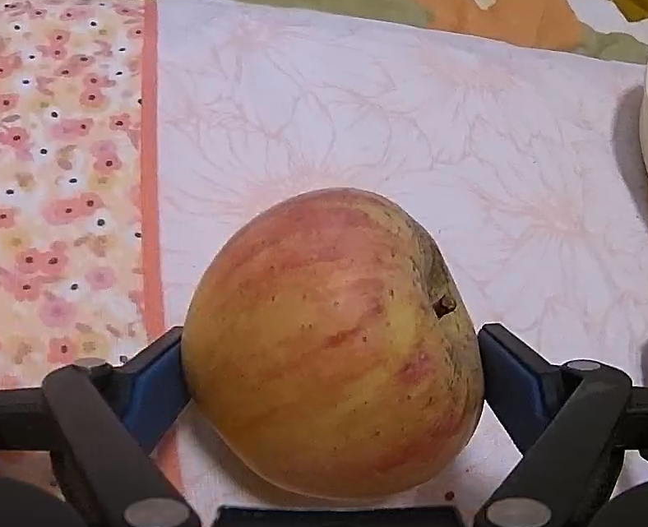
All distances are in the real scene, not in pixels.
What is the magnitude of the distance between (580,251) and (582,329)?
0.117 ft

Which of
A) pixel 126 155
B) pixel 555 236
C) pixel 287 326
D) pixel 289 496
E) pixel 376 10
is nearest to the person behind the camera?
pixel 287 326

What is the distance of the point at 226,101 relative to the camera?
0.22 meters

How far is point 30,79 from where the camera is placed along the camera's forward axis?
19.8cm

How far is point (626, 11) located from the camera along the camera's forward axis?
746mm

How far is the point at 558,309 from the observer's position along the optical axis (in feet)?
0.71

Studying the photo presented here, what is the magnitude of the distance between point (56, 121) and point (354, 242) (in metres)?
0.13

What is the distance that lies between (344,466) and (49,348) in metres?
0.09

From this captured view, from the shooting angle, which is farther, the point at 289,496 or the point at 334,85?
the point at 334,85

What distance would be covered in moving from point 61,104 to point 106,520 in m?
0.17

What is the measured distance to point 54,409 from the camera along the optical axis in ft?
0.29

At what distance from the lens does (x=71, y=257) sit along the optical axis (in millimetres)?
173

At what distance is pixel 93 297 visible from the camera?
0.555ft

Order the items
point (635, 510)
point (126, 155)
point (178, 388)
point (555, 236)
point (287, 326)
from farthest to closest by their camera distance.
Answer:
point (555, 236)
point (126, 155)
point (178, 388)
point (287, 326)
point (635, 510)

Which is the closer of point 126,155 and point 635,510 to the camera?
point 635,510

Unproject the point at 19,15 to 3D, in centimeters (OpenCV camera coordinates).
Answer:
(-12.3, -9.6, 20.9)

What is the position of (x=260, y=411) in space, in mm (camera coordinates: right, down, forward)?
(-12, 29, 117)

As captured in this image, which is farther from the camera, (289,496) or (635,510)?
(289,496)

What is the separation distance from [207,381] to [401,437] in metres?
0.04

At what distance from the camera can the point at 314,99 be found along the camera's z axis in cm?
23.2

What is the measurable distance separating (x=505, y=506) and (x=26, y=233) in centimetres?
15.8

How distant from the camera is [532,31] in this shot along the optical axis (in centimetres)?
63.1

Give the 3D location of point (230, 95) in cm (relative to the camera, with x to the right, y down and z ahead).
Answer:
(-3.5, -6.2, 22.0)
